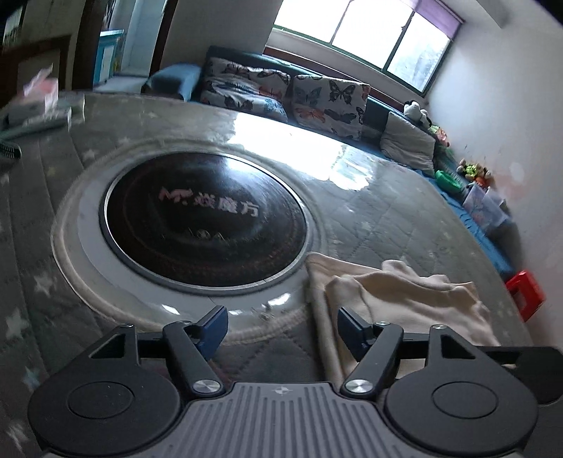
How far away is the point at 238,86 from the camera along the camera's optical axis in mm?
1441

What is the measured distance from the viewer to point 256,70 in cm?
148.9

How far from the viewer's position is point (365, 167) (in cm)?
52.3

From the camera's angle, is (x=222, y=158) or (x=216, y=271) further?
(x=222, y=158)

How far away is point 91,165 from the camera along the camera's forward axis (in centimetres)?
23.4

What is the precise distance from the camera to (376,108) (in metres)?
1.86

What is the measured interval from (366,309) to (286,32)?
2670 mm

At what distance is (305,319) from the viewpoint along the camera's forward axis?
20.6 centimetres

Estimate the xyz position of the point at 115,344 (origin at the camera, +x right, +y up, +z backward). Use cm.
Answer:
(-5.9, -3.5, -7.4)

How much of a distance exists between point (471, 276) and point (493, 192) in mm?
1820

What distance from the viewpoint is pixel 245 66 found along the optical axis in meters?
1.51

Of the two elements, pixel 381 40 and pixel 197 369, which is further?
pixel 381 40

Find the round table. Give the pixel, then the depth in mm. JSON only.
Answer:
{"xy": [352, 218], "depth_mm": 342}

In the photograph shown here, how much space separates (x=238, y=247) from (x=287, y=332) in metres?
0.09

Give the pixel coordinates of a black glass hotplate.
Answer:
(203,218)

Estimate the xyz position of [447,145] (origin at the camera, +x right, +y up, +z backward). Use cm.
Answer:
(175.8, 107.4, -215.8)

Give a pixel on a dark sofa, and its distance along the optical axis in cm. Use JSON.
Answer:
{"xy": [282, 63], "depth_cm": 157.8}

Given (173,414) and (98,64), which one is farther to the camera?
(98,64)

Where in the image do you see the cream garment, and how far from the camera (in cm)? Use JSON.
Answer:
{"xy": [405, 299], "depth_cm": 21.3}

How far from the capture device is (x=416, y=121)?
2009mm

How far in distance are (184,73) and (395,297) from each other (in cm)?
148.9
